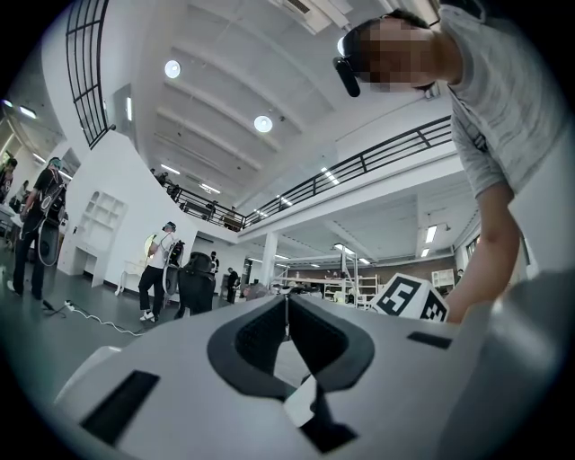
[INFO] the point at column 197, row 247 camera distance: 4.88 meters.
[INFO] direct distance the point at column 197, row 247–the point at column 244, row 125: 5.11 meters.
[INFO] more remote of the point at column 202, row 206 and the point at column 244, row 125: The point at column 202, row 206.
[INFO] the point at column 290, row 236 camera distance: 4.79 meters.
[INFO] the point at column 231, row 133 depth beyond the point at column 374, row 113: 2.10 meters.
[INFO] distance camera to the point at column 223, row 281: 5.41 meters.
